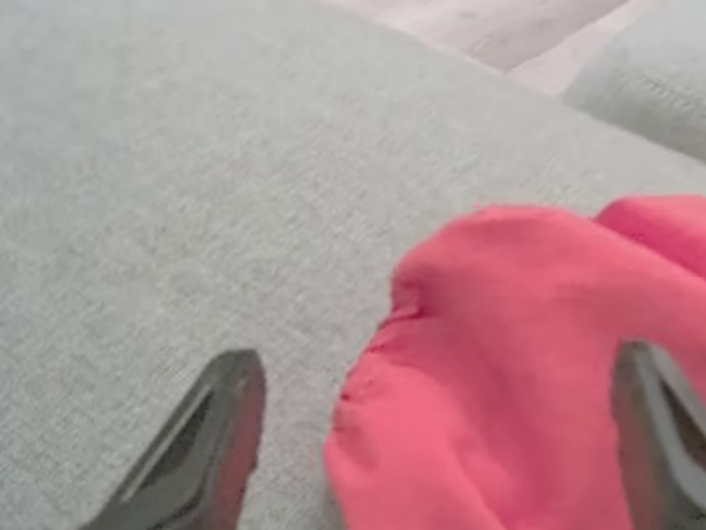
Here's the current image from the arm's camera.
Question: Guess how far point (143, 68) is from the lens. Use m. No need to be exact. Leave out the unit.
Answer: 0.32

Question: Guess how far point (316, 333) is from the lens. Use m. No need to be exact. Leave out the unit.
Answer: 0.22

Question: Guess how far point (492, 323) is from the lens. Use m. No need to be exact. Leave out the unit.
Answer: 0.17

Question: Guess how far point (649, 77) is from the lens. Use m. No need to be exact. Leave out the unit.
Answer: 0.53

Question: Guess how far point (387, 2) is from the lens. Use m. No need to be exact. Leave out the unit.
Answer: 1.40

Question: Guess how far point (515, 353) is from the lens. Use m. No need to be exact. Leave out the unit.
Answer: 0.16

